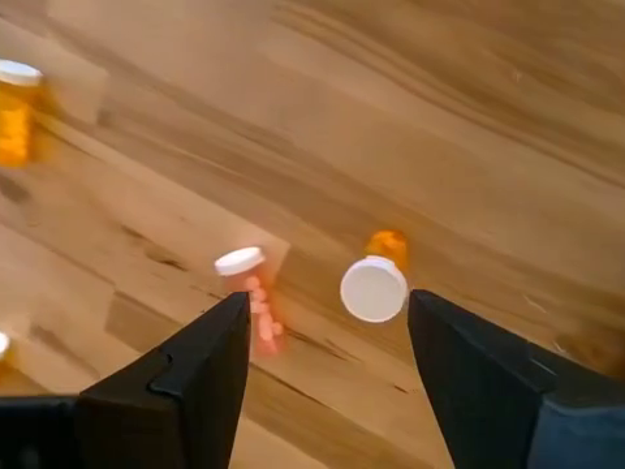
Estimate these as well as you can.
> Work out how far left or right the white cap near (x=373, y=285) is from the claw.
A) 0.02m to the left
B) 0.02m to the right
B
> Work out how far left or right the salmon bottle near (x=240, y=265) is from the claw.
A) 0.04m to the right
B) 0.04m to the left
B
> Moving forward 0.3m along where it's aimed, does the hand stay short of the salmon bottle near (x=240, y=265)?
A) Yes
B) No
B
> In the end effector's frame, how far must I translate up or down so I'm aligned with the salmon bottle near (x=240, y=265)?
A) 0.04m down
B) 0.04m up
A
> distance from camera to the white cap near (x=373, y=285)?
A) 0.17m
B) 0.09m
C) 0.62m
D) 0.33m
A
